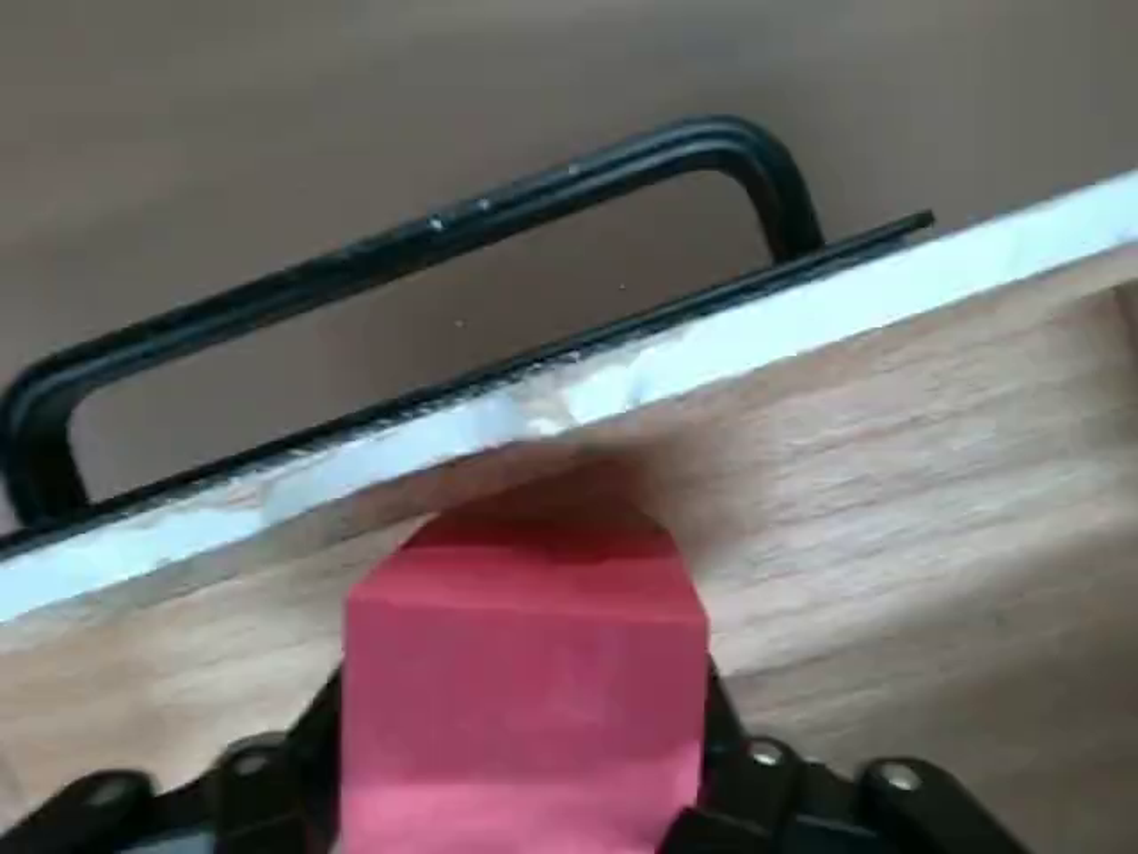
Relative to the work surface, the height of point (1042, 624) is 0.0 centimetres.
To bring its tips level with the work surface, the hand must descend 1.5 centimetres.
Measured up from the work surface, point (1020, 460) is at 0.0 centimetres.
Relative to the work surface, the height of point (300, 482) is 6.8 centimetres.
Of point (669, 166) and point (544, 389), point (544, 389) is higher.
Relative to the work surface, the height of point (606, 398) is 6.8 centimetres.
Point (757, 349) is 6.8 centimetres above the work surface.
